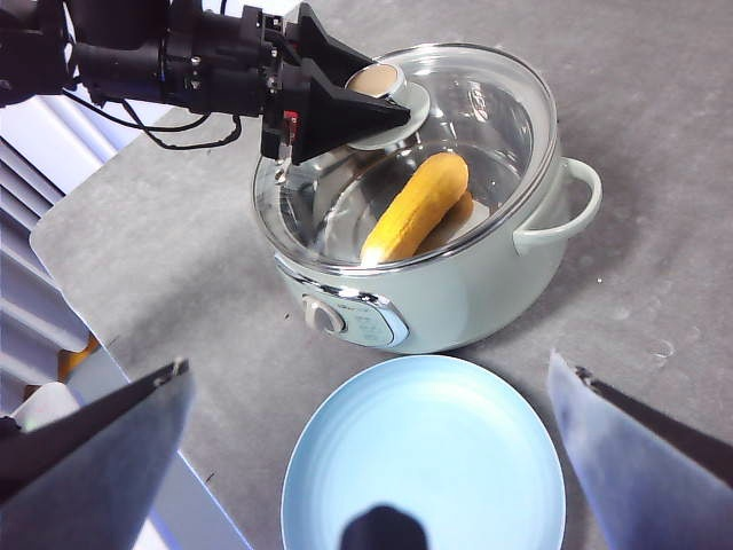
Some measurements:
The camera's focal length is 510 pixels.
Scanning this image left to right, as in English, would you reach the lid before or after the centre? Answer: After.
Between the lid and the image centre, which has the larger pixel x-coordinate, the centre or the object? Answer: The object.
